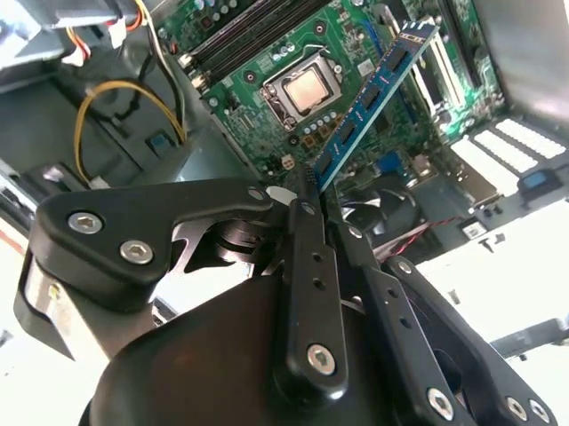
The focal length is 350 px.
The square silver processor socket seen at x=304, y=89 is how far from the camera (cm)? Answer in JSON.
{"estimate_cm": 32.9}
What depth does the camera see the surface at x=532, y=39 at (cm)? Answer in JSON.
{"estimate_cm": 25.4}
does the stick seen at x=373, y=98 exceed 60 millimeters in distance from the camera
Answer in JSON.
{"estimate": true}
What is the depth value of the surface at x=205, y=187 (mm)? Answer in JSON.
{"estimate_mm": 106}
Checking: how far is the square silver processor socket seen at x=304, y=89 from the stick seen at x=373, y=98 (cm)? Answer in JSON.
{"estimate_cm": 19.5}
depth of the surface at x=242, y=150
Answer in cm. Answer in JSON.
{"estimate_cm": 36.6}
